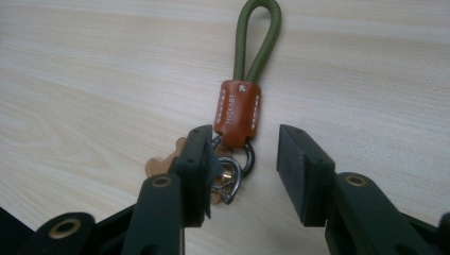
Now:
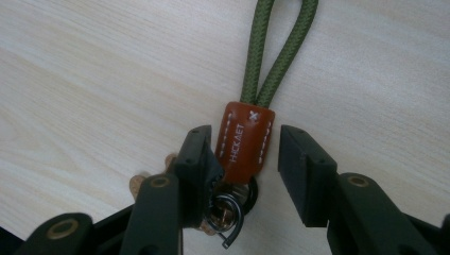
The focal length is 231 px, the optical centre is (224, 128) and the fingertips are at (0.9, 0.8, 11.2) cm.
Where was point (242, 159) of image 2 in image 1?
[236, 123]
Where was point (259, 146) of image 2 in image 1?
[250, 113]
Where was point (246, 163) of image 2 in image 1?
[240, 125]
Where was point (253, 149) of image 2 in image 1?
[245, 115]
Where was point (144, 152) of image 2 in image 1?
[160, 141]
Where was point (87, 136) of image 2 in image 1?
[116, 136]
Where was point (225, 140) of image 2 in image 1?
[221, 110]
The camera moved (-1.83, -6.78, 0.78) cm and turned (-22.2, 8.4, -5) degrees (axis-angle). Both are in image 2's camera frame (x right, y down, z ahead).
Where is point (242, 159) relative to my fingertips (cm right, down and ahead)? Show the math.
In image 1: (236, 123)
Lens distortion: small
Corrected for the turn = (236, 123) rotated by (22.2, -8.4, 5) degrees = (206, 27)
Parallax in y = 27 - 159 = -132 px
Pixels from centre = 27 - 128 = -101 px
Depth = (focal length * move down - pixels from centre * move ahead) / parallax = (231 * (-6.78) - (-101) * 0.78) / (-132) = (-1566.18 - (-78.78)) / (-132) = -1487.4 / (-132) = 11.3 cm
Right of the camera = (x - centre x) * depth / focal length = (242 - 224) * 11.3 / 231 = 0.9 cm
Down from the camera = (y - centre y) * depth / focal length = (159 - 128) * 11.3 / 231 = 1.5 cm
Offset = (right, down, depth) - fingertips = (0.9, 1.5, 11.3) - (0.9, 0.8, 11.2) = (0.0, 0.7, 0.1) cm
Would closing now pinch that exact spot? yes
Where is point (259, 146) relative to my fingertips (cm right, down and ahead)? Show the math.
In image 1: (250, 113)
Lens distortion: small
Corrected for the turn = (250, 113) rotated by (22.2, -8.4, 5) degrees = (222, 17)
Parallax in y = 17 - 146 = -129 px
Pixels from centre = 17 - 128 = -111 px
Depth = (focal length * move down - pixels from centre * move ahead) / parallax = (231 * (-6.78) - (-111) * 0.78) / (-129) = (-1566.18 - (-86.58)) / (-129) = -1479.6 / (-129) = 11.5 cm
Right of the camera = (x - centre x) * depth / focal length = (259 - 224) * 11.5 / 231 = 1.7 cm
Down from the camera = (y - centre y) * depth / focal length = (146 - 128) * 11.5 / 231 = 0.9 cm
Offset = (right, down, depth) - fingertips = (1.7, 0.9, 11.5) - (0.9, 0.8, 11.2) = (0.8, 0.1, 0.3) cm
Would closing now pinch that exact spot? yes
